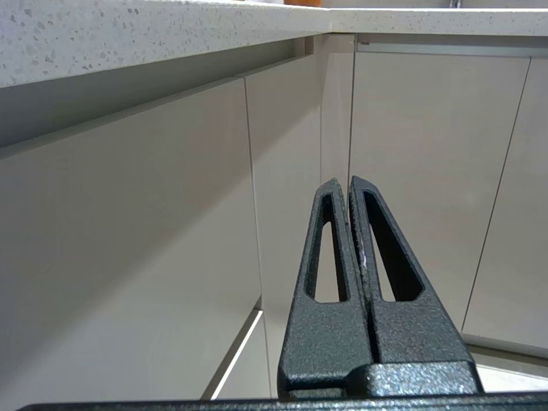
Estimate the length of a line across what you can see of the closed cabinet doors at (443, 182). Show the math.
Real size ≈ 31.7 cm
Edge pixels: (349, 160), (496, 195)
Apparent size = √((496 - 349)² + (195 - 160)²) = 151 px
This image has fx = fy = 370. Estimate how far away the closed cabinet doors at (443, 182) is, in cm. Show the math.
Depth = focal length · real size / apparent size = 370 · 31.7 / 151 = 77.7 cm
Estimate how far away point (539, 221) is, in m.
0.78
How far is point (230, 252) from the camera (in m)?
0.44
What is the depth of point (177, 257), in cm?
33.9
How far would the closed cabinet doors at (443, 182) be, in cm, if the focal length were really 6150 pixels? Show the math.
Depth = focal length · real size / apparent size = 6150 · 31.7 / 151 = 1291.1 cm
